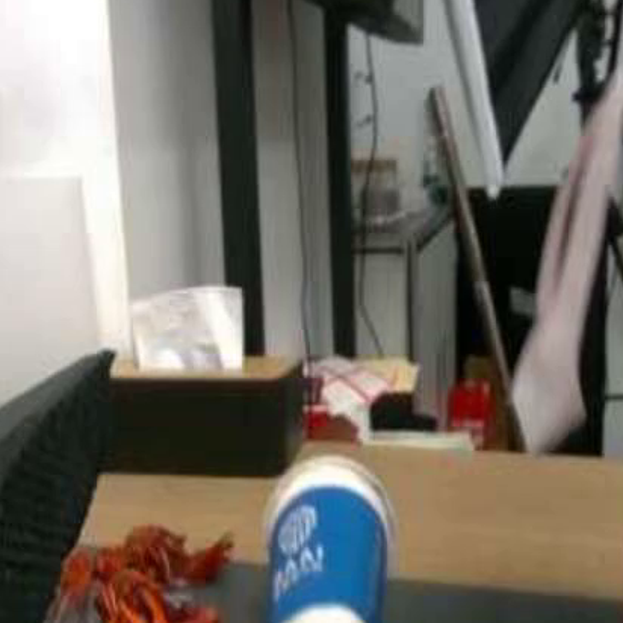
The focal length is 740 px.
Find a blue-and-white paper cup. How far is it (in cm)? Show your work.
Location: (328, 517)
Endpoints: (271, 595), (381, 595)
Size in the image = 381 - 271 = 110 px
Actual size ~ 6.5 cm
Distance = focal length * actual size / size in the image = 740 * 6.5 / 110 = 43.7 cm
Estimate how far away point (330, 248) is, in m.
1.47
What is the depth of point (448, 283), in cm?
255.5
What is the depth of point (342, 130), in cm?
143.5
